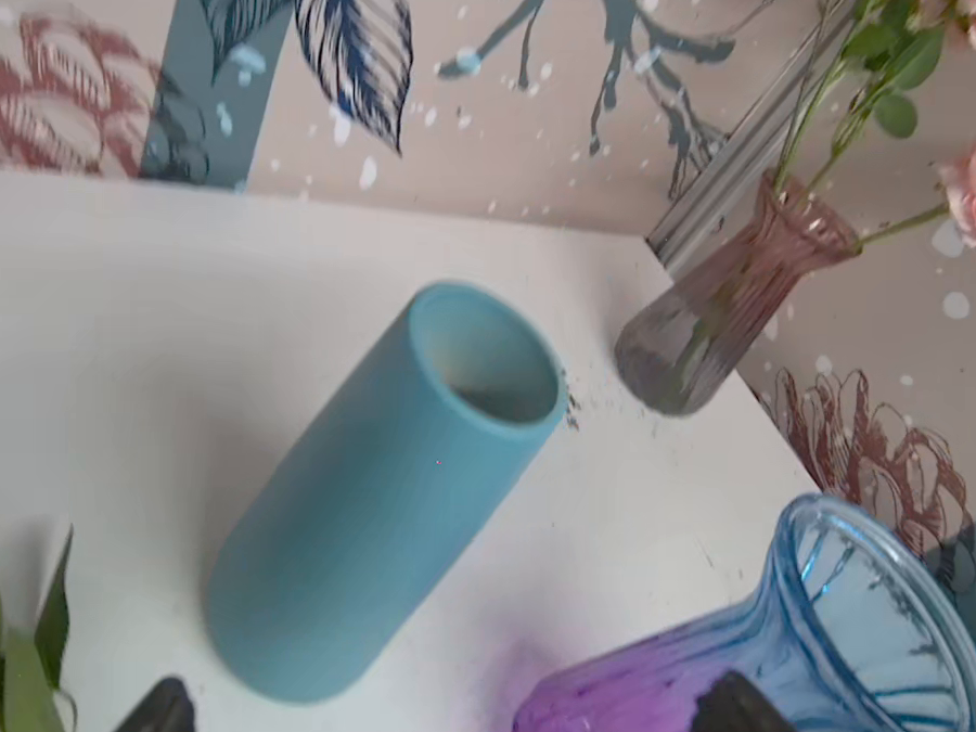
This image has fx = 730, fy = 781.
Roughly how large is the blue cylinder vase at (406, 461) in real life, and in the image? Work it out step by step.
Physical span ≈ 21.4 cm
Edges: (239, 677), (519, 317)
Span in the image = √((519 − 239)² + (677 − 317)²) = 456 px
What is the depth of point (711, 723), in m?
0.092
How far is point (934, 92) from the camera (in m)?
0.721
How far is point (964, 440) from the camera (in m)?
0.694
